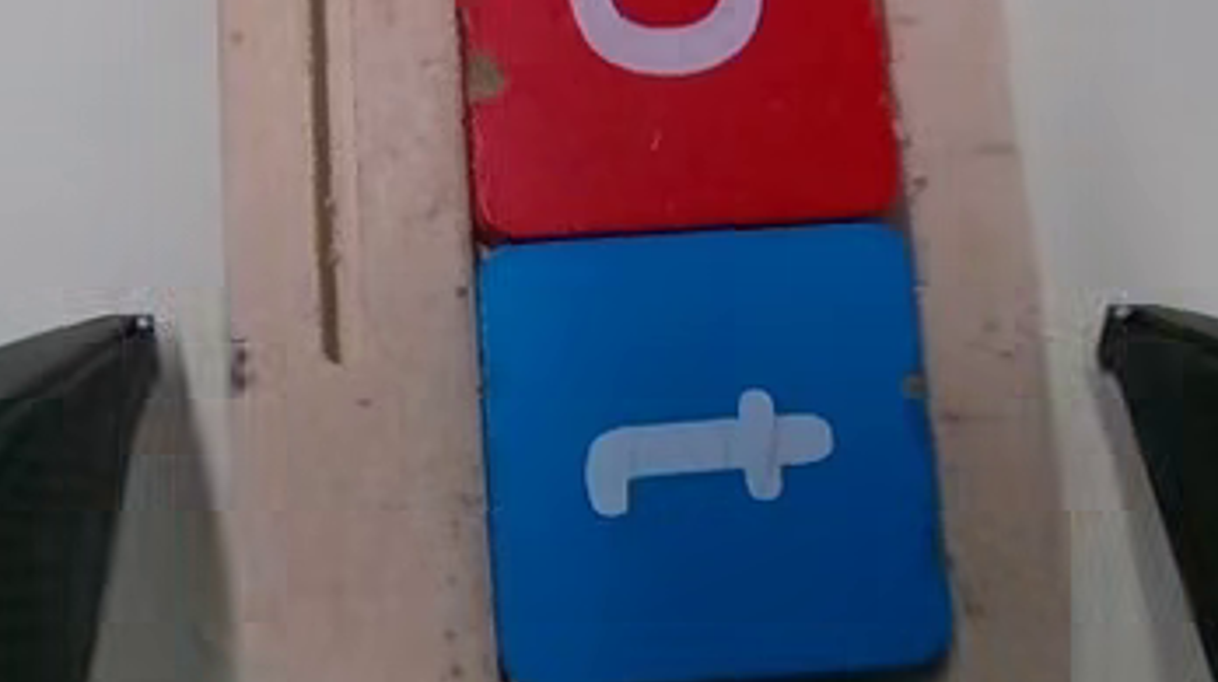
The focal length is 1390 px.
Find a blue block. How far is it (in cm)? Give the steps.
Pixel: (708, 438)
Edges: (487, 483), (929, 445)
Apparent size = sqrt((929 - 487)^2 + (483 - 445)^2) = 444 px
Real size: about 3.0 cm
Distance = focal length * real size / apparent size = 1390 * 3.0 / 444 = 9.4 cm
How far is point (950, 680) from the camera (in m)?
0.096
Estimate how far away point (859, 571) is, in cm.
9.1
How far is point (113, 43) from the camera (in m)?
0.106
